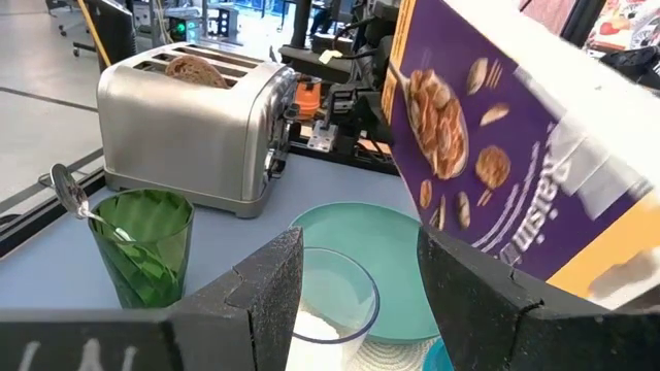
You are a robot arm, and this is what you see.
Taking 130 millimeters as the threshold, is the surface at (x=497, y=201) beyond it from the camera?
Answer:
yep
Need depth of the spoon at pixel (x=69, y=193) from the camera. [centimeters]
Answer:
28.5 centimeters from the camera.
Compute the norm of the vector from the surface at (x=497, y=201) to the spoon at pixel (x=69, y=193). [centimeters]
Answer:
Close to 35.1 centimeters.
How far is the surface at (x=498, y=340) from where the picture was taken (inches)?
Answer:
Somewhere near 2.5 inches.
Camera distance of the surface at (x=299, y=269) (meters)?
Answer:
I'd say 0.097 meters.
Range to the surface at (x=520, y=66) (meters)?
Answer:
Approximately 0.217 meters.
